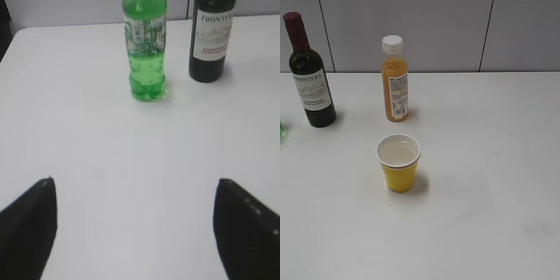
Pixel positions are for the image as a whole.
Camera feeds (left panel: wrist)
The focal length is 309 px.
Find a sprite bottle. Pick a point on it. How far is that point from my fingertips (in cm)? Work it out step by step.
Where the fingertips would meet: pixel (134, 203), depth ≈ 12.0 cm
Sprite bottle: pixel (145, 42), depth ≈ 43.7 cm
Forward = object depth - fingertip depth = 43.7 - 12.0 = 31.7 cm
Right of the fingertips ≈ 2.1 cm
Down from the fingertips ≈ -14.1 cm
Total distance = sqrt(forward^2 + right^2 + down^2) = sqrt(31.7^2 + 2.1^2 + (-14.1)^2) = 34.8 cm
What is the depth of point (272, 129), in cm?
47.8
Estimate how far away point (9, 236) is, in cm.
7.9
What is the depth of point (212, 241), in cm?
36.3
